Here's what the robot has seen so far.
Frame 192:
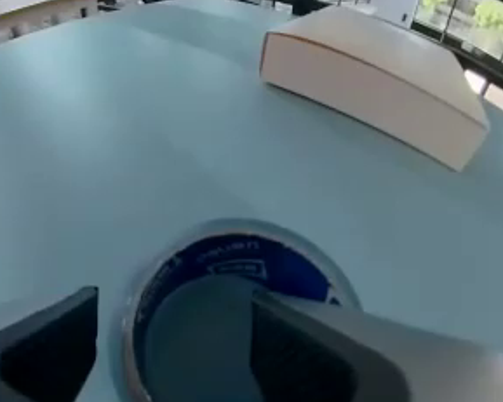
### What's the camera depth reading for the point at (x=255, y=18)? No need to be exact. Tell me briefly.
About 54 cm.

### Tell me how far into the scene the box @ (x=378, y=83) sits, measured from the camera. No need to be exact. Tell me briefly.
Approximately 25 cm.

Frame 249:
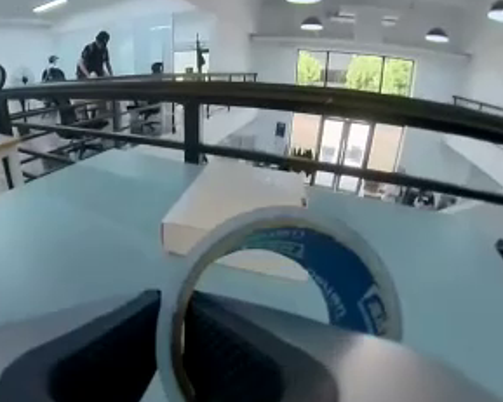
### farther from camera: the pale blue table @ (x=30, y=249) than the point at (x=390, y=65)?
No.

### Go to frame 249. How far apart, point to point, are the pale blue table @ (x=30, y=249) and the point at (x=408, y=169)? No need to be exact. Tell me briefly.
Looks like 776 cm.

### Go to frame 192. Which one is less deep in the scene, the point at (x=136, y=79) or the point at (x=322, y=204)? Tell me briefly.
That's the point at (x=322, y=204).

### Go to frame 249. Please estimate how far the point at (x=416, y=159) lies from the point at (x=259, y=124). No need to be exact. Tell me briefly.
Best guess: 433 cm.

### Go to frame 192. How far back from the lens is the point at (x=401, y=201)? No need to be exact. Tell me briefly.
I'd estimate 22 cm.

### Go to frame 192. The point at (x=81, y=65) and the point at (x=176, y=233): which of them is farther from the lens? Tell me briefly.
It's the point at (x=81, y=65).

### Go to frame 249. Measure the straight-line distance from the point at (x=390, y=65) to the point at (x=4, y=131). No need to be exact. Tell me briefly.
Looks like 699 cm.

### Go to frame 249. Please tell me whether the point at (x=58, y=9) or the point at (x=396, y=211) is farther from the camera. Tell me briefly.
The point at (x=58, y=9), by depth.

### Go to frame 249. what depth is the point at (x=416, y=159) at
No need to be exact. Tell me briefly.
Roughly 640 cm from the viewpoint.

